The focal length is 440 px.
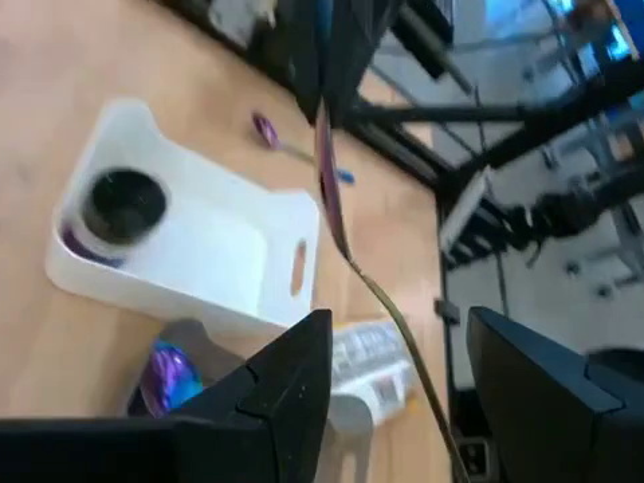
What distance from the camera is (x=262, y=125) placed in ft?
1.685

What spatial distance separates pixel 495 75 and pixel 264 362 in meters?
4.436

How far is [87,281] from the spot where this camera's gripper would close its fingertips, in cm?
26.8

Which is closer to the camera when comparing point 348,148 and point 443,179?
point 348,148

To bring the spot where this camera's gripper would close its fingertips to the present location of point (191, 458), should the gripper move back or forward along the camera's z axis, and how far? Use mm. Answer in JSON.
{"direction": "back", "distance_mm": 70}

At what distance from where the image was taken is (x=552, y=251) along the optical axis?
3345 mm

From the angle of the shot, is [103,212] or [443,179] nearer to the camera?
[103,212]

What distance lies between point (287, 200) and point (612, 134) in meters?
4.682

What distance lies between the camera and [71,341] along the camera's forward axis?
1.068 feet

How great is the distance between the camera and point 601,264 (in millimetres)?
3813

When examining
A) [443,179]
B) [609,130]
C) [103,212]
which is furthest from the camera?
[609,130]

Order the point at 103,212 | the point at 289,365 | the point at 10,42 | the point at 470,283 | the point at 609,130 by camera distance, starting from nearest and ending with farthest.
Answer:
the point at 289,365 → the point at 103,212 → the point at 10,42 → the point at 470,283 → the point at 609,130

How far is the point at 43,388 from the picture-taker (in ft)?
1.000

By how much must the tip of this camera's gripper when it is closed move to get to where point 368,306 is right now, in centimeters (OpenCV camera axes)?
(4.0, 6.1, 42.9)

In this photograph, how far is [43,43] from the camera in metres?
0.398

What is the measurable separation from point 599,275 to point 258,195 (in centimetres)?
426.7

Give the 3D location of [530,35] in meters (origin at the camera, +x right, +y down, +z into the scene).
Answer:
(2.328, -2.298, 4.664)

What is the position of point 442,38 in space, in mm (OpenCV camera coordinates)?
(233, -392, 823)

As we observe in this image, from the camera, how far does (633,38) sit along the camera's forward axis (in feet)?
11.896

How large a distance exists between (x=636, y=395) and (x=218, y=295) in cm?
38.0

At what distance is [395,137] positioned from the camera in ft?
2.296

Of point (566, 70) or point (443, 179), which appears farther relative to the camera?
point (566, 70)

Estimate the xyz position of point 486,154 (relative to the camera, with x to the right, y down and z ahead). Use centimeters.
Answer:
(26.1, -13.7, 67.0)

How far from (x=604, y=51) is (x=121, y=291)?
5.354 m

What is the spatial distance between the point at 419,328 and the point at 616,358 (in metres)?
0.654

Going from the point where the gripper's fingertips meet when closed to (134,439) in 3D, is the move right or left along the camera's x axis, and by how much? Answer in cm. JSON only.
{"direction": "left", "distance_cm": 3.4}

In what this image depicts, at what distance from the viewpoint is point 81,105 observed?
0.398m
